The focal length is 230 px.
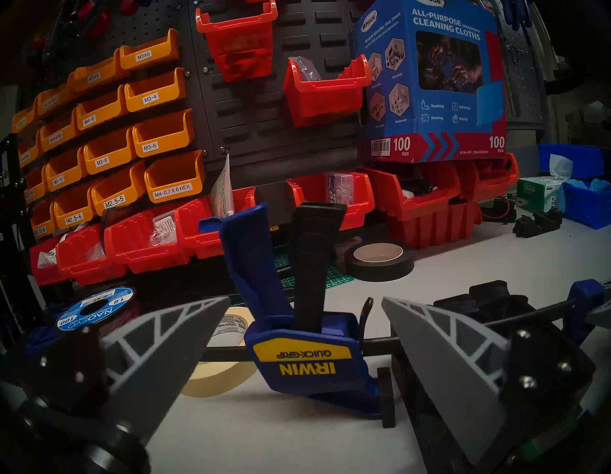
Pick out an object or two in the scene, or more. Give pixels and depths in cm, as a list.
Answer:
- masking tape roll (224, 373): 19.3 cm
- clamp (307, 360): 13.7 cm
- black tape roll (380, 262): 34.2 cm

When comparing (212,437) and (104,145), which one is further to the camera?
(104,145)

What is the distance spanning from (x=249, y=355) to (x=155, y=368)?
0.099m

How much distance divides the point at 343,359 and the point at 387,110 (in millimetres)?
326

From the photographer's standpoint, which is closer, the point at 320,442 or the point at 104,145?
the point at 320,442

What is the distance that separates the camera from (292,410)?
173 mm

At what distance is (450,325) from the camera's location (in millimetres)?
73

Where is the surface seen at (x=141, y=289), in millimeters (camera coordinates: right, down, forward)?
(-328, 103, 428)

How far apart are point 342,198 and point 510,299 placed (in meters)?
0.230

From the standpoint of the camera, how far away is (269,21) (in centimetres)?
25.0

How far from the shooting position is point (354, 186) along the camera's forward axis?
0.329 m

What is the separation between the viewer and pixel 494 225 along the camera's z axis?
45.1 centimetres

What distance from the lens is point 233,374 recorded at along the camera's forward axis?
19.8 centimetres

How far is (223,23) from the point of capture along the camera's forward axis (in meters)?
0.242

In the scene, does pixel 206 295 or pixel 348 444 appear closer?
pixel 348 444

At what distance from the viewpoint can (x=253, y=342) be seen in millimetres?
138

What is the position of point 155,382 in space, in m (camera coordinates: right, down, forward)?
(-0.045, 0.044, 0.061)

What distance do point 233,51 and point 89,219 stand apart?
36.0 centimetres
